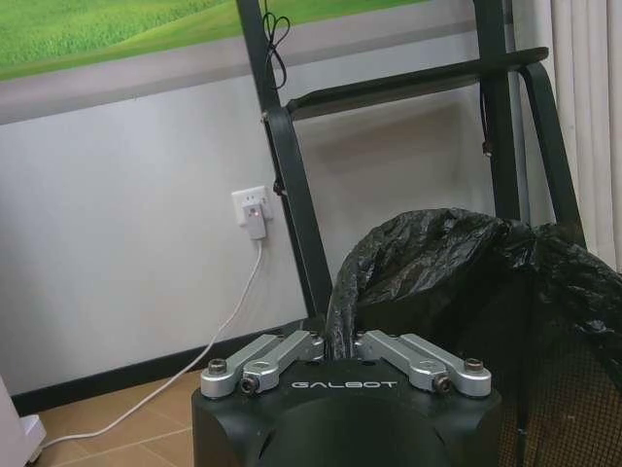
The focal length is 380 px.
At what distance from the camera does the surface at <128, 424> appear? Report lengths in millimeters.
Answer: 860 mm
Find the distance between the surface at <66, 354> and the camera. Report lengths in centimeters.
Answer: 97.1 cm
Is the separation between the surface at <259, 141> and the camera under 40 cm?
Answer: no
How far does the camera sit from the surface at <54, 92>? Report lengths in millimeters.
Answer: 842 mm
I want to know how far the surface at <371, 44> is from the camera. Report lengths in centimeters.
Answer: 92.1 cm
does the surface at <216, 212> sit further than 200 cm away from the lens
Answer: no
